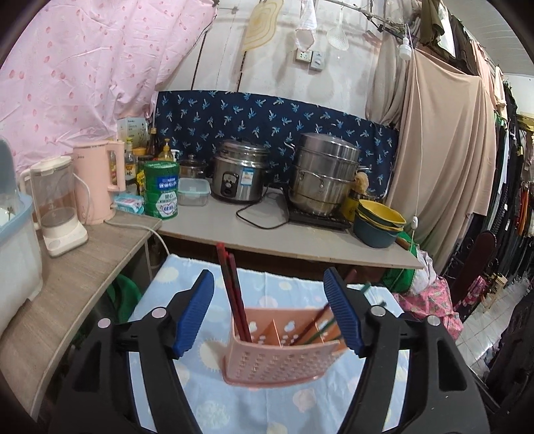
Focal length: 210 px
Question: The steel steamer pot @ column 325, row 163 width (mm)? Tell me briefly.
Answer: 245 millimeters or so.

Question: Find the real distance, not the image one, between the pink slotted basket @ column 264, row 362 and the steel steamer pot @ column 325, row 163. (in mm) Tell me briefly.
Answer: Best guess: 691 millimeters.

